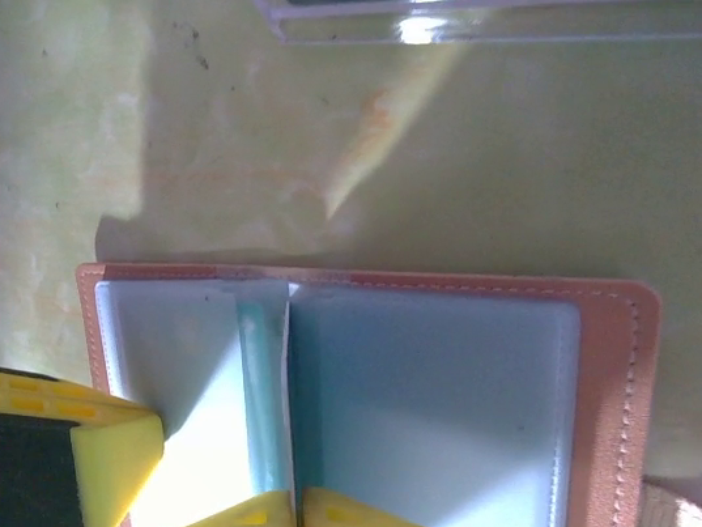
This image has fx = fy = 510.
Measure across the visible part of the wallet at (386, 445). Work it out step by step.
Actual size ≈ 12.4 cm
Endpoints: (168, 437), (642, 455)
Size in pixels = sqrt((642 - 168)^2 + (455 - 437)^2) = 474 px
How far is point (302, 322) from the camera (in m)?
0.127
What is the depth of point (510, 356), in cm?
10.3
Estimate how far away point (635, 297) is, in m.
0.093
